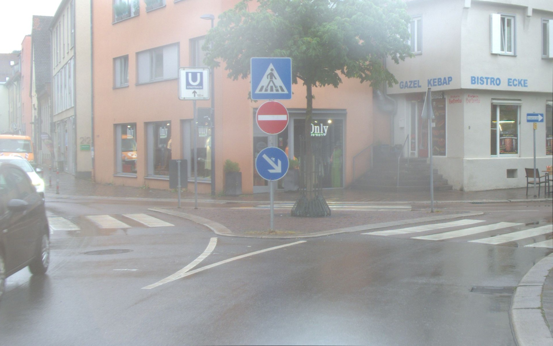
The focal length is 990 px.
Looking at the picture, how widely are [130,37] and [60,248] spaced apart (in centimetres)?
3037

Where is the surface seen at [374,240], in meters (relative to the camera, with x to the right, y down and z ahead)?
(1.73, 1.22, 17.19)

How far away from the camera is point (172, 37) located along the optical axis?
3796 cm

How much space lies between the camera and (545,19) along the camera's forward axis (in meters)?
34.9

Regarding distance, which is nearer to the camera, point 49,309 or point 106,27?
point 49,309

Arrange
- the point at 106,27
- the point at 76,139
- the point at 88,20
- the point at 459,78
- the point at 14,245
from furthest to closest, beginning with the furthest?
the point at 76,139, the point at 88,20, the point at 106,27, the point at 459,78, the point at 14,245

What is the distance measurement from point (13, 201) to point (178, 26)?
92.8 ft

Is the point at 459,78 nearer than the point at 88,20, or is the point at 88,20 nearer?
the point at 459,78

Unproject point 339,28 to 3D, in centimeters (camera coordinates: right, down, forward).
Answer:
(132, -287, 2021)

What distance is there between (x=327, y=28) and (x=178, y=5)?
17315mm

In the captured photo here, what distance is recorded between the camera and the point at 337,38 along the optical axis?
20107 mm

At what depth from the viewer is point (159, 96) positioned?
39401mm

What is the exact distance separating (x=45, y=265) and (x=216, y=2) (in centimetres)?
2266

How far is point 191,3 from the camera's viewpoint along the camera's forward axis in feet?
119

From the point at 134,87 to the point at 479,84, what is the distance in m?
15.8

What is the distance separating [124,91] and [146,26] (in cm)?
378

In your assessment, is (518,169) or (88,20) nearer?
(518,169)

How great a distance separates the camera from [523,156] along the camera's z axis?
114ft

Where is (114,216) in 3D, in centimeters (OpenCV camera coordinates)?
(-377, 109, 2326)

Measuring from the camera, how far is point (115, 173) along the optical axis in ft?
146

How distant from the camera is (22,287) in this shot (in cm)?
1108

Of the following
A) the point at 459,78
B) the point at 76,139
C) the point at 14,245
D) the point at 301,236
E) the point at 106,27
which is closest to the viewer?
the point at 14,245

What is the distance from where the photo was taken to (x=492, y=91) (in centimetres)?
3373
